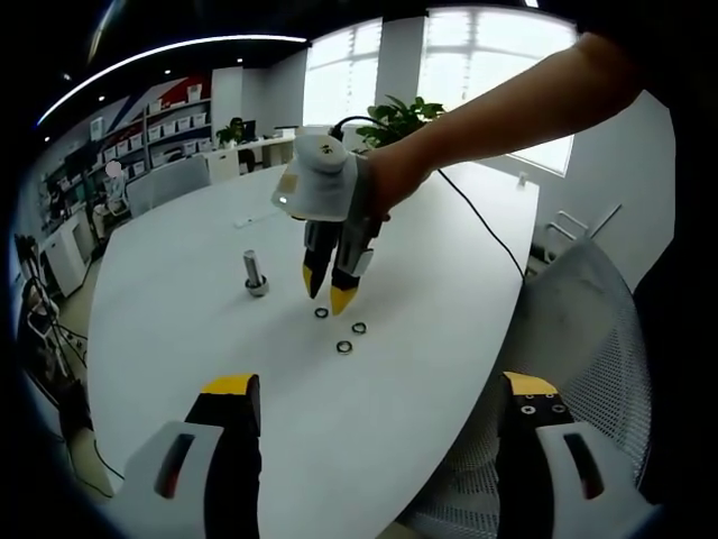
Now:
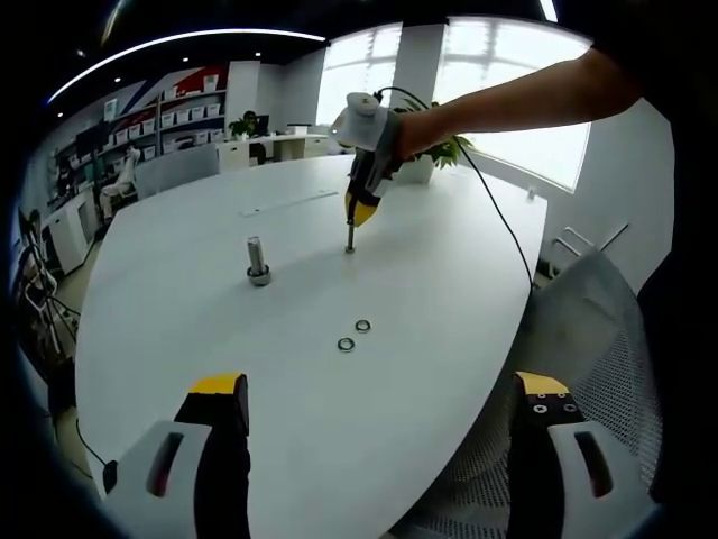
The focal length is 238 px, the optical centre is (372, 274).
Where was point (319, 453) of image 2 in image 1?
[325, 453]
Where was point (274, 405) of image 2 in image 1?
[280, 411]
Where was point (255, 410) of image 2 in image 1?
[263, 417]
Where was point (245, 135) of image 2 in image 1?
[233, 142]
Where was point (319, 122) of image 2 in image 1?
[306, 123]
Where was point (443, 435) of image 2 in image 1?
[442, 429]
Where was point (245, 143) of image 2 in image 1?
[233, 150]
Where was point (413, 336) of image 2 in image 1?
[408, 335]
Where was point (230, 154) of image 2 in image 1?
[219, 163]
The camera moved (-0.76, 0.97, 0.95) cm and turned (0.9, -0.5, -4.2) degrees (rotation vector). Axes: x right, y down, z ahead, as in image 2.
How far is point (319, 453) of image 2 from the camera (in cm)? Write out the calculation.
Match in image 1: (325, 453)
Lens distortion: too large to triangulate
Depth ≈ 15.1 cm
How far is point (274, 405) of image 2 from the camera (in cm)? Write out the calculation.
Match in image 1: (280, 411)
Lens distortion: too large to triangulate
Depth ≈ 17.9 cm
